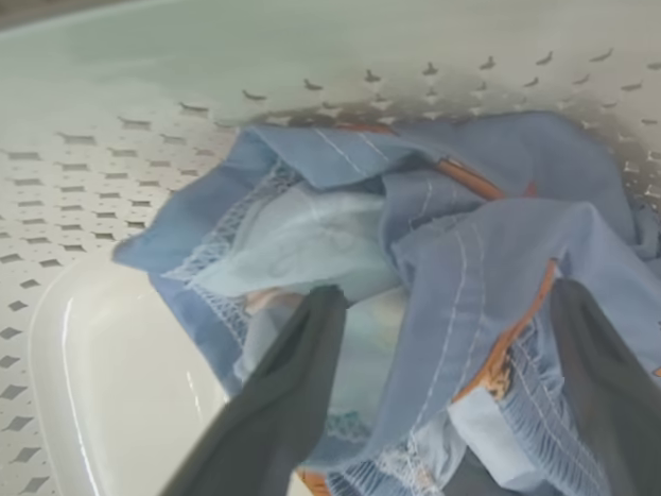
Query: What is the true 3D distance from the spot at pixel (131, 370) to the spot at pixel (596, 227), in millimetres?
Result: 193
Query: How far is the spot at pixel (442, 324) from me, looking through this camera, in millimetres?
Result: 93
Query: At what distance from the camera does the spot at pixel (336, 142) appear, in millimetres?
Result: 112
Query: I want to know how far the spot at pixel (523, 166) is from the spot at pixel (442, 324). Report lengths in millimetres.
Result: 54
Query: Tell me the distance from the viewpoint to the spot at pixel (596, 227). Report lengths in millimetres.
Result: 107
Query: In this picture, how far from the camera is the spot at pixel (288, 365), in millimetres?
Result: 87
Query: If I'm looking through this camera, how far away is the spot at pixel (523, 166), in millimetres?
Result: 124
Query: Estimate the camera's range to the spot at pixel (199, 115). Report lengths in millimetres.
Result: 114
